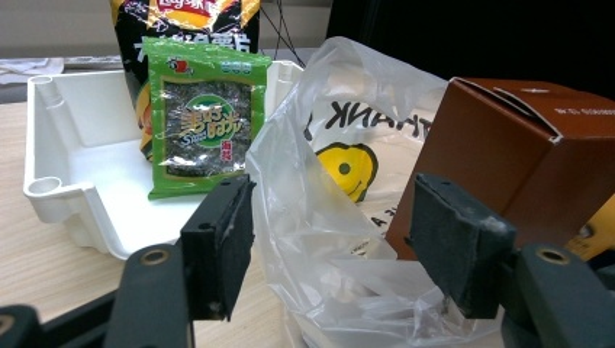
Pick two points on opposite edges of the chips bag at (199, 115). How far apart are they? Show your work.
True span ≈ 10.0 cm
Edge pixels: (152, 118), (262, 113)
Span in the image = sqrt((262 - 152)^2 + (118 - 113)^2) = 110 px
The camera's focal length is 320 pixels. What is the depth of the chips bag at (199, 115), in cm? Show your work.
Distance = focal length * true span / span in the image = 320 * 10.0 / 110 = 29.1 cm
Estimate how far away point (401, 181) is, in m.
0.357
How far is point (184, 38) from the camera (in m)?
0.294
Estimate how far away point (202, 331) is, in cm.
21.4
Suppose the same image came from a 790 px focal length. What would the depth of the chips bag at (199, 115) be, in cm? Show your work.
Distance = focal length * true span / span in the image = 790 * 10.0 / 110 = 71.8 cm
